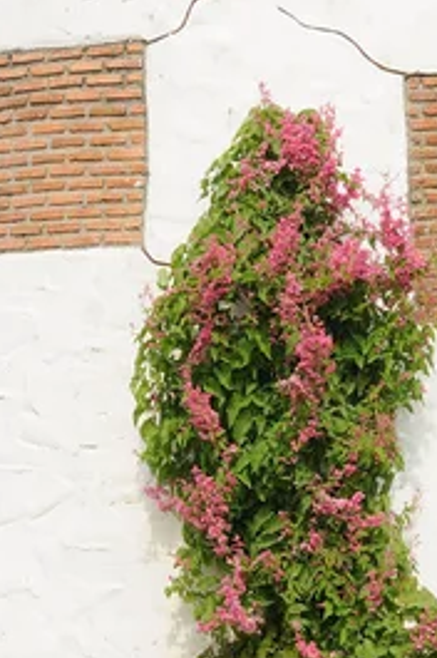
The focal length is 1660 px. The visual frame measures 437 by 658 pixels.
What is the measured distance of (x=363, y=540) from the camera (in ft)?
20.3

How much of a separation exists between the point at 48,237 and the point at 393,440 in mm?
1713

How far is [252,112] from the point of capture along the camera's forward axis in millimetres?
6674

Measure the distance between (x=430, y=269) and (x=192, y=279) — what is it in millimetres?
996

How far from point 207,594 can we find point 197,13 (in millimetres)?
2419

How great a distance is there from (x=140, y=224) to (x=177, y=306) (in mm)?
615

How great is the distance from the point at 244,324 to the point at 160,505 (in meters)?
0.77

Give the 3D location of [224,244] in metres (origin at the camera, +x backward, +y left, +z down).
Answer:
(-6.40, -0.02, -0.32)

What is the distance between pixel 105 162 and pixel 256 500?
1595 mm

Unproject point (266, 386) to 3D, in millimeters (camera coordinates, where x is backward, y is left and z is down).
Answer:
(-6351, -185, 218)

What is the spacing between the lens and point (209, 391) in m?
6.32

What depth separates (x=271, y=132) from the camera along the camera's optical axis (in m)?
6.51

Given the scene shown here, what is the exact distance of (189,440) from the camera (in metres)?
6.34

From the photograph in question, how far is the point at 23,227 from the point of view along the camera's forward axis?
6969 mm

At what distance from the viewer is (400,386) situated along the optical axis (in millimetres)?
6339

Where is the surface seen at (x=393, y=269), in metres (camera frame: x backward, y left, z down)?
(-6.39, -0.67, -0.23)

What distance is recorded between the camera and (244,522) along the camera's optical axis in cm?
629

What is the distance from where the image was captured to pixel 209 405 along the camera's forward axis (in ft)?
20.6
